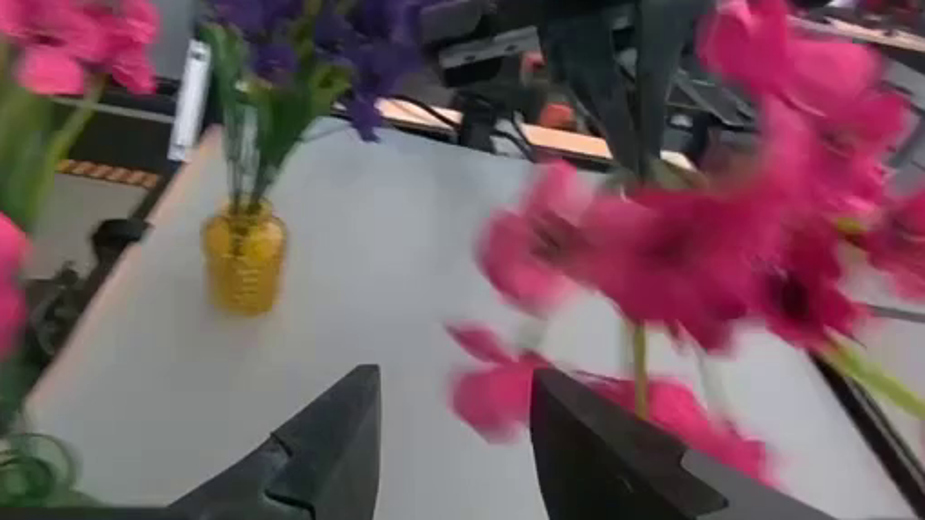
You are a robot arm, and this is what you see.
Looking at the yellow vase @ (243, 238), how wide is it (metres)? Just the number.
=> 0.07
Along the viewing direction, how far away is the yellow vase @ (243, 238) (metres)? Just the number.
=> 0.50
